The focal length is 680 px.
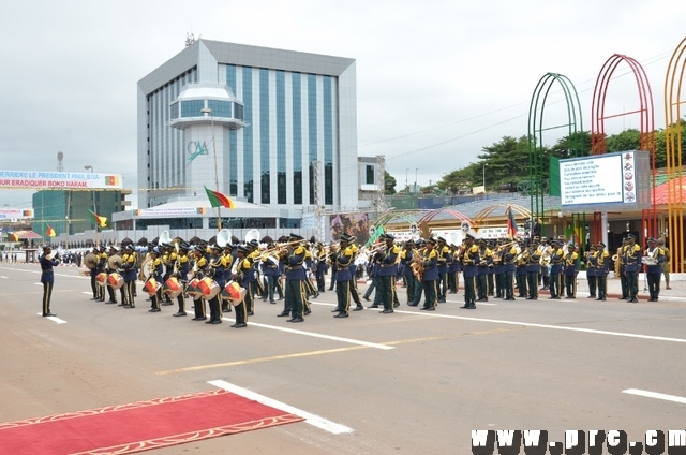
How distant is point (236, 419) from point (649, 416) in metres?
3.91

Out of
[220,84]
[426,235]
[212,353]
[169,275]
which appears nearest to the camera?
[212,353]

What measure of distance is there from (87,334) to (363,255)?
15790mm

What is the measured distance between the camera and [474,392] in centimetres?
751

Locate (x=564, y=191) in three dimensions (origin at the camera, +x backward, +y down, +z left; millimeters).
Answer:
(-26734, -1408, -8679)

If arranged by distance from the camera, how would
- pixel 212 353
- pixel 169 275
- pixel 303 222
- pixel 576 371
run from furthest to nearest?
1. pixel 303 222
2. pixel 169 275
3. pixel 212 353
4. pixel 576 371

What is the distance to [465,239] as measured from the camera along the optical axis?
60.3 feet

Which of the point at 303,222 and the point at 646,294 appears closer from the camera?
the point at 646,294

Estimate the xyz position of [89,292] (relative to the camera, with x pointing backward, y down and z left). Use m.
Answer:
(-25.56, 2.43, 9.50)

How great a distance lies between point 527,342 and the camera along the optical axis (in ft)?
35.4

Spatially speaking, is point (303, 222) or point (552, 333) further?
point (303, 222)

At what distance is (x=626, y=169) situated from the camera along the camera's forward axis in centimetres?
2469

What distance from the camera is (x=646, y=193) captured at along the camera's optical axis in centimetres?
2473

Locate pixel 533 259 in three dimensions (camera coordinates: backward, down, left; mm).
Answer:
(-19781, 917, -5520)

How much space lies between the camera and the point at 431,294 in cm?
1653

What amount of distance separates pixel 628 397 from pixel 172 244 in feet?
47.1

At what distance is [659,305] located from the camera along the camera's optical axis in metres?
17.1

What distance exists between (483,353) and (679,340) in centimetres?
337

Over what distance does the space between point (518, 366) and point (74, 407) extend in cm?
540

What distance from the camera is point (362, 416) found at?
21.7 ft

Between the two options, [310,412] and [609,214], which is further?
[609,214]

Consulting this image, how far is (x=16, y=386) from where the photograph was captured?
8.56 meters

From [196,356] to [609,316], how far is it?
8.96 metres
